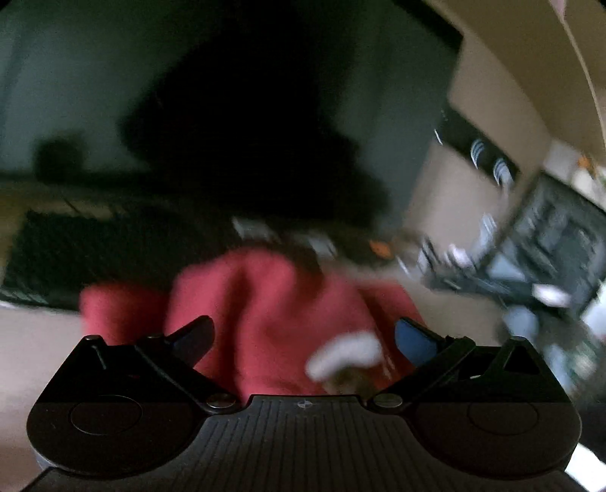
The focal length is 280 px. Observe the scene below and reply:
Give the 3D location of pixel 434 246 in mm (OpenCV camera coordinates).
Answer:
(341, -17, 679)

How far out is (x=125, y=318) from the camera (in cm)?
17.3

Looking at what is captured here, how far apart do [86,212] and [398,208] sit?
0.43 m

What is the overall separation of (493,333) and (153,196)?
2.251 ft

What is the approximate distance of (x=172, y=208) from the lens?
0.29m

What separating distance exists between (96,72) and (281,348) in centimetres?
30.0

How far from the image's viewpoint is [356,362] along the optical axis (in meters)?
0.16

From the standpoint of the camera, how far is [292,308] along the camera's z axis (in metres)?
0.19

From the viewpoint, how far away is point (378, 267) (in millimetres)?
549

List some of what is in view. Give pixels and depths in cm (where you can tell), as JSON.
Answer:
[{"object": "pale table", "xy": [27, 341]}, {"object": "red garment", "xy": [265, 303], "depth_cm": 18.7}]

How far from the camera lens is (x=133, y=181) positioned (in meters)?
0.25

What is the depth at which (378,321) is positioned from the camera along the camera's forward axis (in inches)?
10.65

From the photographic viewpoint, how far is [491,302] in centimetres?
65.7

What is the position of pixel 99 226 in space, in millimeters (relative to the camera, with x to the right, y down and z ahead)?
(-232, -30, 258)

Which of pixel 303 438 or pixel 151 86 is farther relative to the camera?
pixel 151 86

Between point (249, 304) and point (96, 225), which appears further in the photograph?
point (96, 225)

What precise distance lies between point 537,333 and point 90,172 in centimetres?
96.6

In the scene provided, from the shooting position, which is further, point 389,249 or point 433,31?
point 389,249
